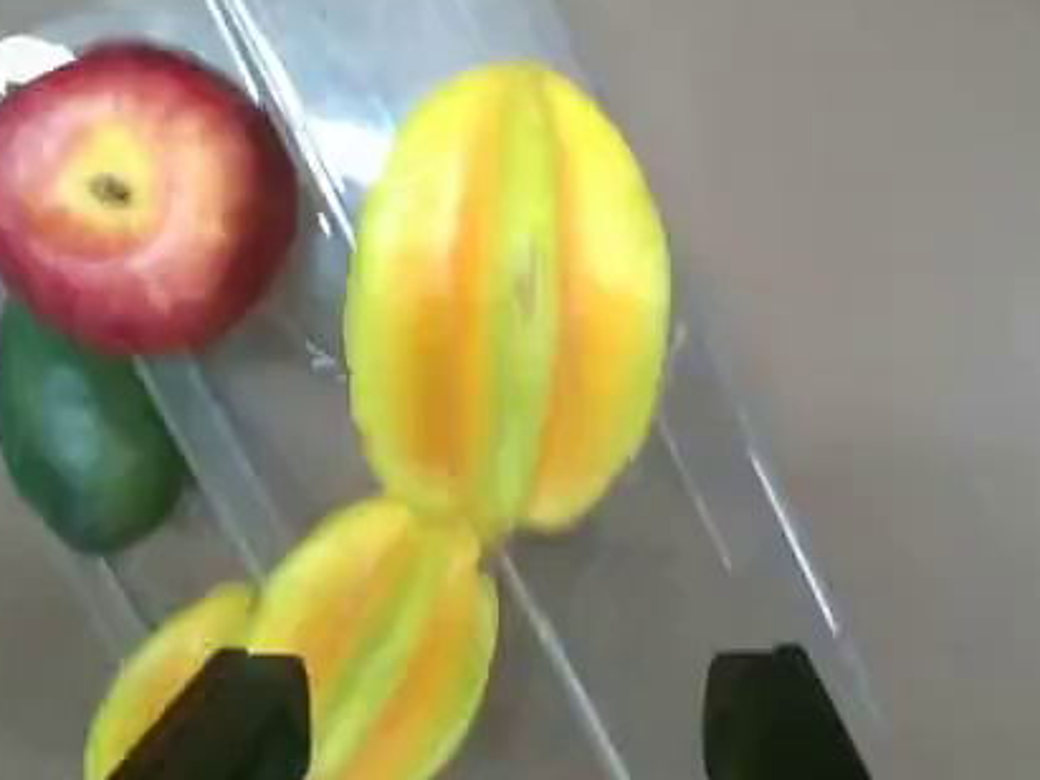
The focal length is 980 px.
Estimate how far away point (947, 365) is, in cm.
43.2
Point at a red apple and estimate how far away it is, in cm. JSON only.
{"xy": [130, 196], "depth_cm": 23.4}
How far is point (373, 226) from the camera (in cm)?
20.4
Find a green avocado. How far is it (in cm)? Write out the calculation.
Pixel: (84, 426)
Endpoints: (9, 299), (136, 542)
Apparent size = sqrt((136 - 9)^2 + (542 - 299)^2) = 274 px
Actual size ≈ 9.0 cm
Depth = focal length * actual size / apparent size = 980 * 9.0 / 274 = 32.2 cm
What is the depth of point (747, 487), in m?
0.428
